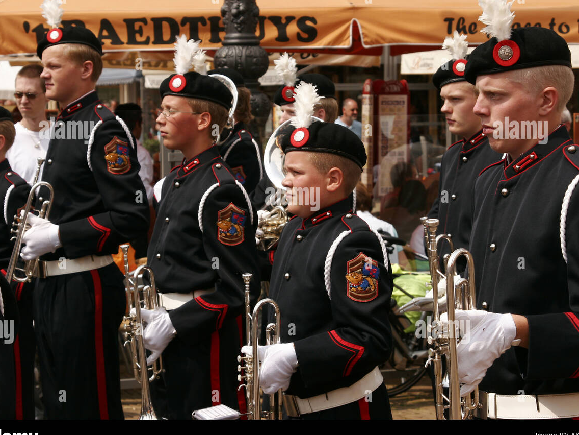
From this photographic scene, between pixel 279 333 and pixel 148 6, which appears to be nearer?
pixel 279 333

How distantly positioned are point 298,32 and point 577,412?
4.69 metres

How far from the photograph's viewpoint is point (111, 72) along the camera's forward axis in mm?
17776

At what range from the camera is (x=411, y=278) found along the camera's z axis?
287 inches

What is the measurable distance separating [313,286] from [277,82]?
36.0 ft

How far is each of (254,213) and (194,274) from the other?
0.63m

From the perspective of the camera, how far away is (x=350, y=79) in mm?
18367

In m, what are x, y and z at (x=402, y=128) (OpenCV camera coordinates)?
(1.17, -0.91, 8.89)

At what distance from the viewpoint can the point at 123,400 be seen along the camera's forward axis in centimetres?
695

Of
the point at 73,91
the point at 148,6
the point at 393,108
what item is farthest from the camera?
the point at 393,108

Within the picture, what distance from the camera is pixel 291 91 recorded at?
600 cm

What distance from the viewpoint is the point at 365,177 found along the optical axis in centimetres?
939

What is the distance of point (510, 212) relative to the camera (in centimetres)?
274

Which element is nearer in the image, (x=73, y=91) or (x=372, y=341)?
(x=372, y=341)

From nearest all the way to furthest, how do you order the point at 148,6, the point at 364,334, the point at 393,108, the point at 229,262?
the point at 364,334 → the point at 229,262 → the point at 148,6 → the point at 393,108

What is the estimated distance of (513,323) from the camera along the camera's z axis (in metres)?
2.54

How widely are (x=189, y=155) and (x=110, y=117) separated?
0.60 metres

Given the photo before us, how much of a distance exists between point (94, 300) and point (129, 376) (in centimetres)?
303

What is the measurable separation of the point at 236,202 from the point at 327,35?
9.65 feet

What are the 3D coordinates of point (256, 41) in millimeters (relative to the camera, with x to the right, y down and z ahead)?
(-243, -1299, 6389)

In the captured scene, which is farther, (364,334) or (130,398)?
(130,398)

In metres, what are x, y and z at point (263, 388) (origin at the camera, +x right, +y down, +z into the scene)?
(-0.10, 0.63, 3.18)

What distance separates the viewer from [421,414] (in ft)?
21.5
